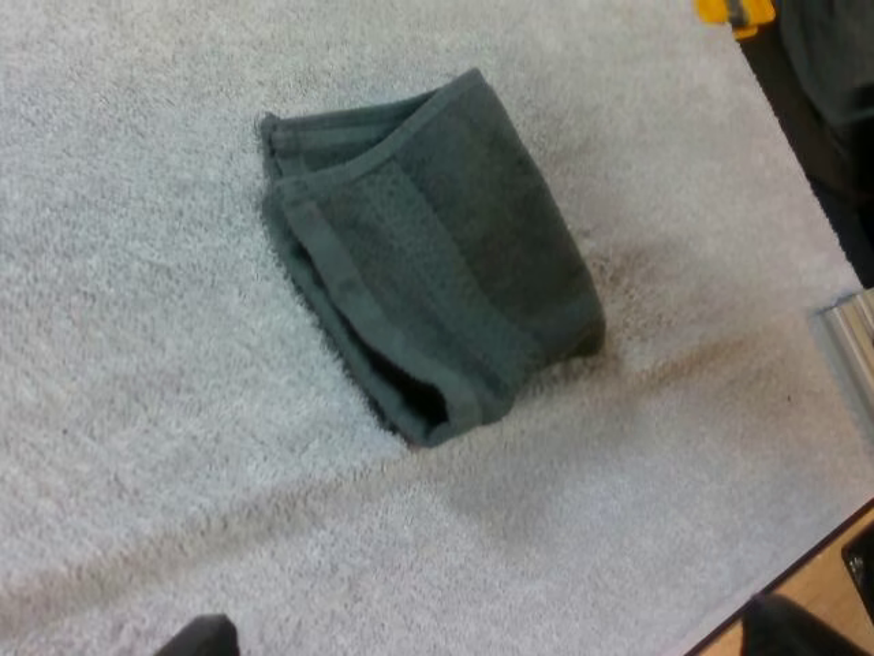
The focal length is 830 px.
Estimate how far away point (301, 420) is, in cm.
33.8
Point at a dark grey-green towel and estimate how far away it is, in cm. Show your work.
Position in the image: (424, 239)
Opposite edges: (358, 110), (508, 410)
Span in the image = √((508 − 358)² + (410 − 110)²) = 335 px
True span ≈ 15.3 cm
Depth = focal length × true span ÷ span in the image = 830 × 15.3 ÷ 335 = 37.9 cm
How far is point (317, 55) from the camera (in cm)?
38.8
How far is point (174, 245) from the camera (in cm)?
32.2
